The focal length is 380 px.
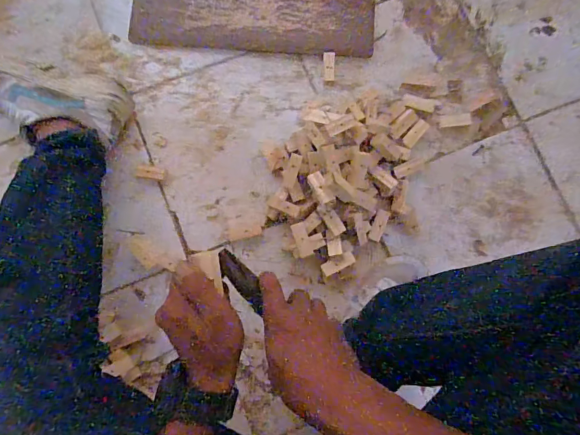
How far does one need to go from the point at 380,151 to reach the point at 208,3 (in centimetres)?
39.3

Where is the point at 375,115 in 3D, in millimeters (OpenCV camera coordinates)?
(140, -166, 624)

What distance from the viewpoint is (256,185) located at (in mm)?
628

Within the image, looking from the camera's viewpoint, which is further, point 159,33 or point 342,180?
point 159,33

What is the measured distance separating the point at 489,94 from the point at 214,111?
1.533 feet

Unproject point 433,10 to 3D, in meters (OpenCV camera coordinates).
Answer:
(0.252, -0.364, 0.669)

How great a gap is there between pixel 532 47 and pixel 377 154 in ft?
1.121

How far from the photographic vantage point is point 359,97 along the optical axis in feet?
2.098

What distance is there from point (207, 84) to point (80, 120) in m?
0.214

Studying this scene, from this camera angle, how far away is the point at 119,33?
66.6cm

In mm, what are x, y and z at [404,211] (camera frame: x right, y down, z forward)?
(185, -10, 618)

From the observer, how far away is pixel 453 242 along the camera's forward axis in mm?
617

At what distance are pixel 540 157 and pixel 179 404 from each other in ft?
2.145

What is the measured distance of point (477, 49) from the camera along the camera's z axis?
66.1cm

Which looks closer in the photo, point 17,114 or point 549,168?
point 17,114

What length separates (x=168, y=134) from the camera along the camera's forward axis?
0.647 m

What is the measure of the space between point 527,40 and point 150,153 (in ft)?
2.200

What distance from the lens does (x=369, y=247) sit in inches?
23.64

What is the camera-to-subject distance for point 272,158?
24.89 inches

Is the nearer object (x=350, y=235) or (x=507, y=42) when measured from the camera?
(x=350, y=235)

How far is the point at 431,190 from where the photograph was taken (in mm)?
633
